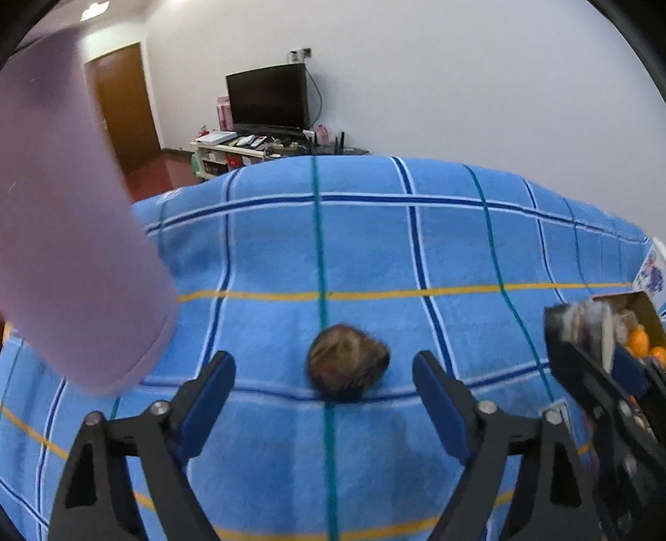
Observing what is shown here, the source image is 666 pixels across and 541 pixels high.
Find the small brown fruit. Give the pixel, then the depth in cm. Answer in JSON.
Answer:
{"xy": [347, 362], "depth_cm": 12.5}

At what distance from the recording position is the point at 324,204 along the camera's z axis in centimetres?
20.5

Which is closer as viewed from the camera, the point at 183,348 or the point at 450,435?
the point at 450,435

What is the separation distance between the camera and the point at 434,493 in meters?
0.09

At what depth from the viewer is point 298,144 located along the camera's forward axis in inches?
54.48

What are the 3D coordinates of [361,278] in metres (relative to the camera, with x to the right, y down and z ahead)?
(0.021, 0.006, 0.195)

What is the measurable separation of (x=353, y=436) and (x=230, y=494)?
2.92 inches

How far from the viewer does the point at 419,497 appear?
0.290ft

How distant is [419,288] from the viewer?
0.636 ft

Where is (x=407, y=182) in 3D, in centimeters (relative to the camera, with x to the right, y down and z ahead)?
(6.6, -7.9, 21.4)

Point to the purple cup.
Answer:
(62, 216)

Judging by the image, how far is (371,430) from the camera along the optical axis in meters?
0.12

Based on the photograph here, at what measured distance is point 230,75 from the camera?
1.40 metres

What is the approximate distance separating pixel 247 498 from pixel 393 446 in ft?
0.27

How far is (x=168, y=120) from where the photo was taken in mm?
2585

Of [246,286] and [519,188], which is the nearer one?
[246,286]

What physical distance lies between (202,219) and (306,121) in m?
1.47

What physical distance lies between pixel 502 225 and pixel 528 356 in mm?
125

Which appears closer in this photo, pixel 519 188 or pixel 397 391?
pixel 397 391
